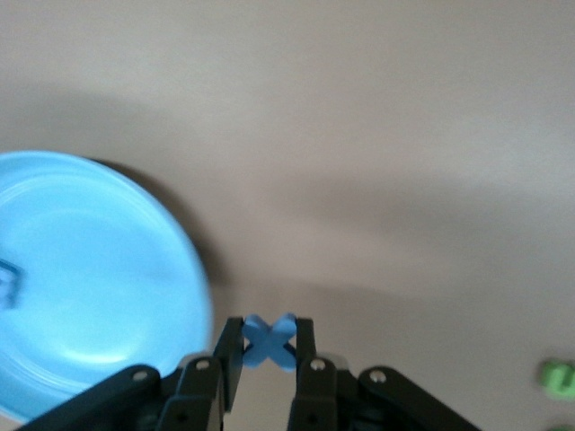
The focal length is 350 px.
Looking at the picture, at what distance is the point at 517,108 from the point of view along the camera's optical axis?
0.21m

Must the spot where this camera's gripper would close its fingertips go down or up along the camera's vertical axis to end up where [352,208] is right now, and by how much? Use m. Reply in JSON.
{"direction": "up", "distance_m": 0.069}

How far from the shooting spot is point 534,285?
234mm

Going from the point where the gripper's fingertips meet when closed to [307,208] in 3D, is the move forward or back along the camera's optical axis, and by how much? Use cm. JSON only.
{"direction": "forward", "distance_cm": 6.5}

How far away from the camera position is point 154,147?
22.6 centimetres

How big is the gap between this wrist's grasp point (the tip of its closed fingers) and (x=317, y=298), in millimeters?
84

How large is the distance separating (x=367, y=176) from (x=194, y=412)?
0.567 feet

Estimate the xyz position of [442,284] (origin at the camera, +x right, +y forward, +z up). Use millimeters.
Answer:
(104, 236, -44)

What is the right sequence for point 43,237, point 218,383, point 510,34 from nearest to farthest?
1. point 218,383
2. point 510,34
3. point 43,237

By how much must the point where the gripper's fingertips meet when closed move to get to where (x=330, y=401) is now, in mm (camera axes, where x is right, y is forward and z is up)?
(21, -72, 13)

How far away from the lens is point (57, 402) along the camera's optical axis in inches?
10.05

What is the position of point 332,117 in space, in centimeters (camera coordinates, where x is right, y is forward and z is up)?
(2.6, 21.7, 6.4)

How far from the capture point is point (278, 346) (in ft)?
0.50

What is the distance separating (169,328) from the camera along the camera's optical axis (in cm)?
24.6

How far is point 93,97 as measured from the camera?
22.1 centimetres

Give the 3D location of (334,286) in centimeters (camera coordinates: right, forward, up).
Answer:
(3.0, 24.0, -4.7)

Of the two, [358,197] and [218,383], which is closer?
[218,383]

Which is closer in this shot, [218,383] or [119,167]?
[218,383]

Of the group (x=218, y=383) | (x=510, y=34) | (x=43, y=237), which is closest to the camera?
(x=218, y=383)

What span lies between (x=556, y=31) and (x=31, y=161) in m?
0.32

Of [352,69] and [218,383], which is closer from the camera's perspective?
[218,383]

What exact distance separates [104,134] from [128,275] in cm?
9.6

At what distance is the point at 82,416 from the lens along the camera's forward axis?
9.1cm

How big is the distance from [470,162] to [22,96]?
29.0cm

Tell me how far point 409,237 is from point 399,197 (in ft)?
0.09

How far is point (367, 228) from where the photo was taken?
0.23m

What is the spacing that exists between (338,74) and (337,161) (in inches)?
2.07
